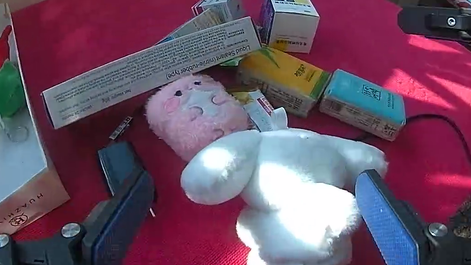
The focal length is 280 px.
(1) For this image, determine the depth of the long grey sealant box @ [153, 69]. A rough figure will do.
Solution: approximately 186 mm
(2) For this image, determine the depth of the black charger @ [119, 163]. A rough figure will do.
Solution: approximately 159 mm
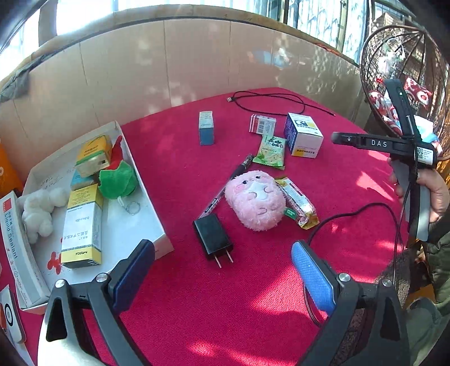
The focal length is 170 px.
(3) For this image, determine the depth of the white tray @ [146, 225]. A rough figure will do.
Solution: approximately 193 mm
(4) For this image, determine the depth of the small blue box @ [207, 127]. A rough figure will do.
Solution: approximately 273 mm
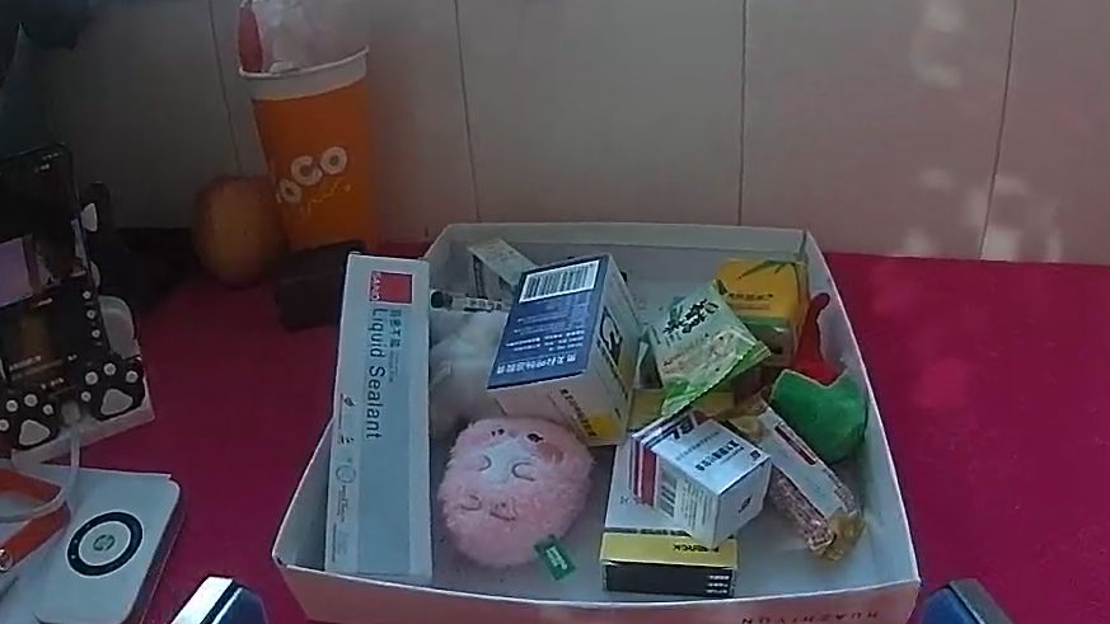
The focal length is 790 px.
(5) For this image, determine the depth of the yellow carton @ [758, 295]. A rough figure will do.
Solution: approximately 396 mm
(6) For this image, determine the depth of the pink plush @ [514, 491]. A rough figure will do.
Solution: approximately 317 mm
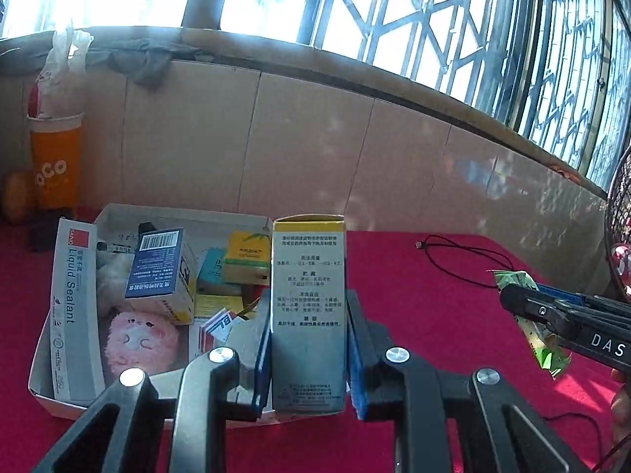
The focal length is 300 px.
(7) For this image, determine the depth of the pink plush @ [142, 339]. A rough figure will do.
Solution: approximately 200 mm
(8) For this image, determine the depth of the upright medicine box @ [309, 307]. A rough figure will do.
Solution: approximately 95 mm
